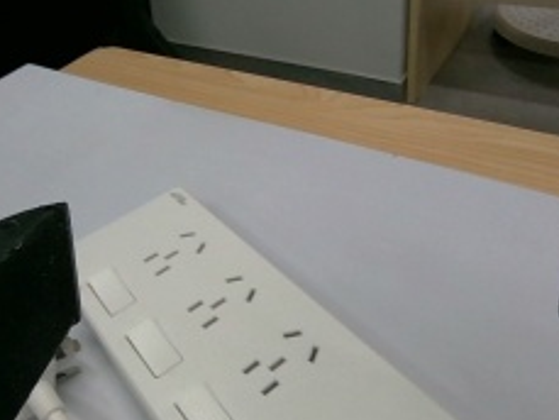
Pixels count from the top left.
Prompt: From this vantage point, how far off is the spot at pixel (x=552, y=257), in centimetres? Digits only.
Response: 28.3

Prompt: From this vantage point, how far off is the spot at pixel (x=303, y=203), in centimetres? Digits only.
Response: 33.5

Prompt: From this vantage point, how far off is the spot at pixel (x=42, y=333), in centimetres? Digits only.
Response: 8.2

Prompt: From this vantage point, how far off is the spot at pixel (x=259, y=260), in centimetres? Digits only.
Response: 26.9

